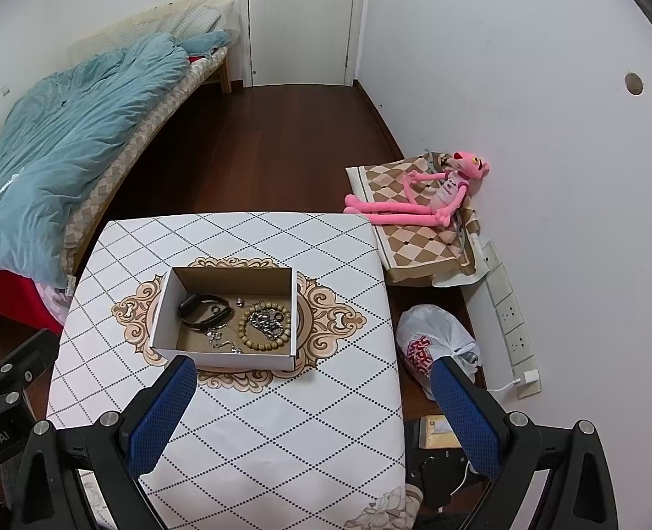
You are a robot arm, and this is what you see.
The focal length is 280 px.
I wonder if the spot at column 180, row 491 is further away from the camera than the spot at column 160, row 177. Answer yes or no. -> no
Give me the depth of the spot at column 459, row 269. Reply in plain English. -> The distance from the camera to the spot at column 459, row 269 is 77.1 centimetres.
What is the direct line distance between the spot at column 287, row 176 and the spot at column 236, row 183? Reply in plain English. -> Measured point to point, the spot at column 287, row 176 and the spot at column 236, row 183 are 24.7 centimetres apart.
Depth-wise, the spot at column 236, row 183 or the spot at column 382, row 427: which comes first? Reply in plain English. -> In the comparison between the spot at column 236, row 183 and the spot at column 382, row 427, the closer to the camera is the spot at column 382, row 427.
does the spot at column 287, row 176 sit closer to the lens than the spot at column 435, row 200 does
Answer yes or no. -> no
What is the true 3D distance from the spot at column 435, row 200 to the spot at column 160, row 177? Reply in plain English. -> Taking depth into account, the spot at column 435, row 200 and the spot at column 160, row 177 are 129.4 centimetres apart.
